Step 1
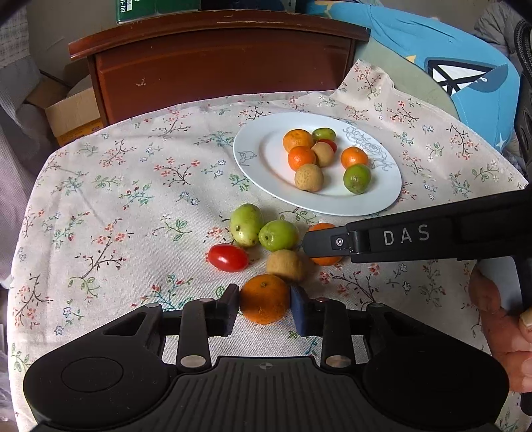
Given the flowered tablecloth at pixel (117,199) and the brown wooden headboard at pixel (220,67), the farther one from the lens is the brown wooden headboard.
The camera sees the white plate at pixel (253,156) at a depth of 0.262 meters.
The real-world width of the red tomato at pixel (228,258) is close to 0.021 meters.
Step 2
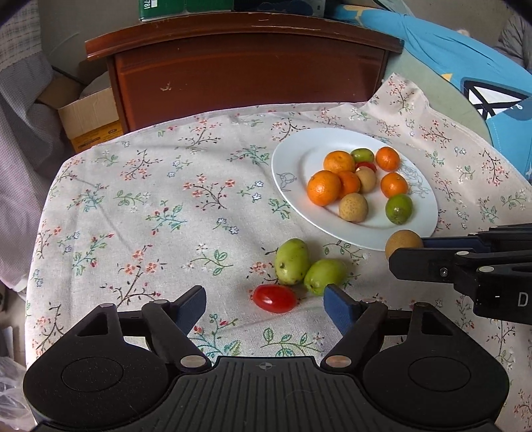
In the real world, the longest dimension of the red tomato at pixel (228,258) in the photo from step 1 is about 0.032 meters.
